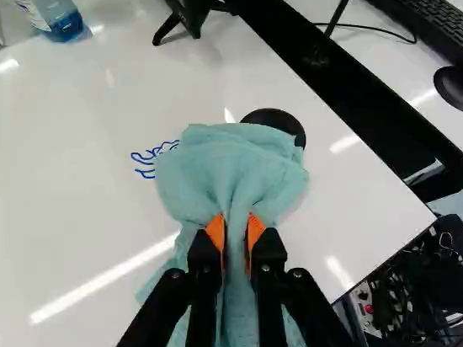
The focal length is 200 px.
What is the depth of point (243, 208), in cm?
17.8
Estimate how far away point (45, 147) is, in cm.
25.8
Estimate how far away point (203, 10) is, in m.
0.251
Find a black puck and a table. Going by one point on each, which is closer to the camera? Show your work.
Black puck: pixel (279, 120), depth ~ 26.6 cm
Table: pixel (57, 205), depth ~ 23.1 cm
Comparison: 23.1 < 26.6
Answer: table
